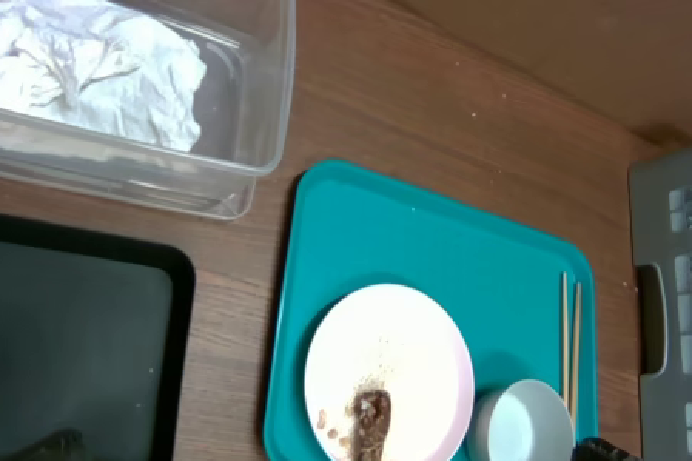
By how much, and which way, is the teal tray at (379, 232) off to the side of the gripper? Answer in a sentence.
It comes to 4.9 cm right.
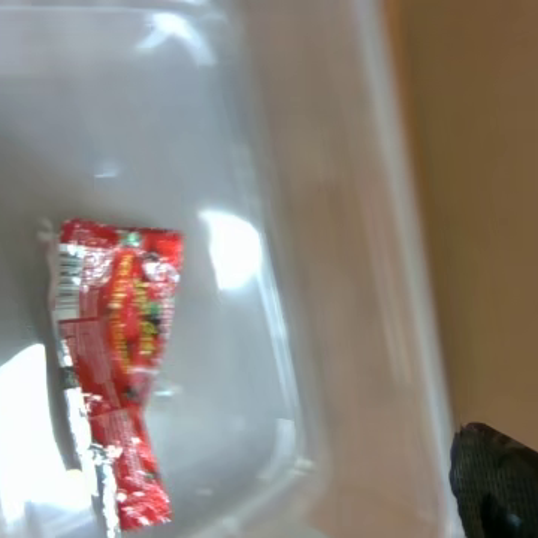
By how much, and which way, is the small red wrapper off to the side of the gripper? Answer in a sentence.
It comes to 4.7 cm left.
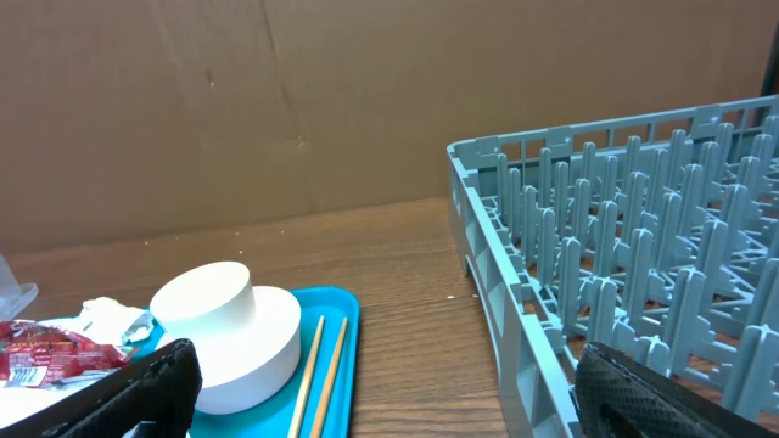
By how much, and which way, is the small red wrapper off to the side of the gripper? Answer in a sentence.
It comes to 31.1 cm left.
